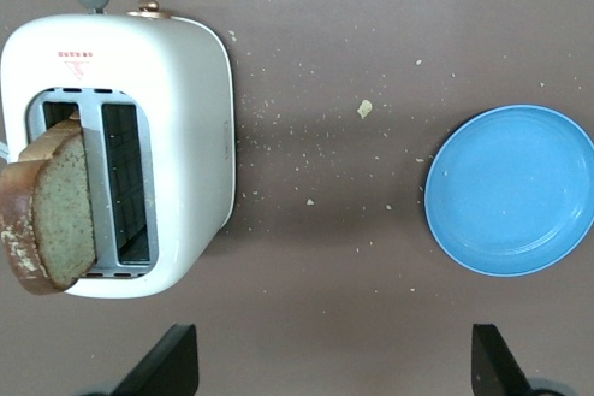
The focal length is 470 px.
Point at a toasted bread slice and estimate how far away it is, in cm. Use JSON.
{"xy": [45, 213], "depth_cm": 29.8}
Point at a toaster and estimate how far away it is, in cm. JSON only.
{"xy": [143, 74], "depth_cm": 32.9}
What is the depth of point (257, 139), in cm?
50.9
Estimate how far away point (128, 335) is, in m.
0.57
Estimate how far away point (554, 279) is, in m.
0.57
